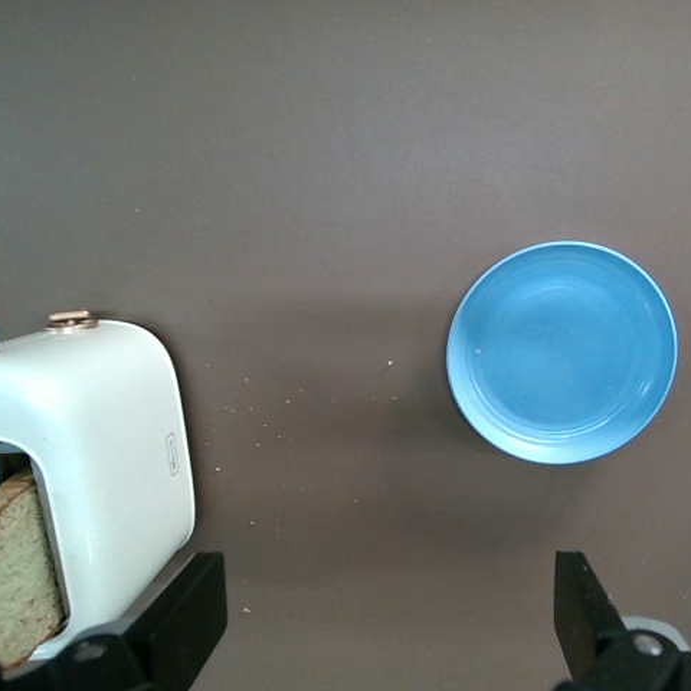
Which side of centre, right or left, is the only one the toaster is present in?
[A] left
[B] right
[A]
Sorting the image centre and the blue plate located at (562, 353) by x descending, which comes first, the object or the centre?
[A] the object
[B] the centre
[A]
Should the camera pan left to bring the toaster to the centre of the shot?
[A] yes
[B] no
[A]
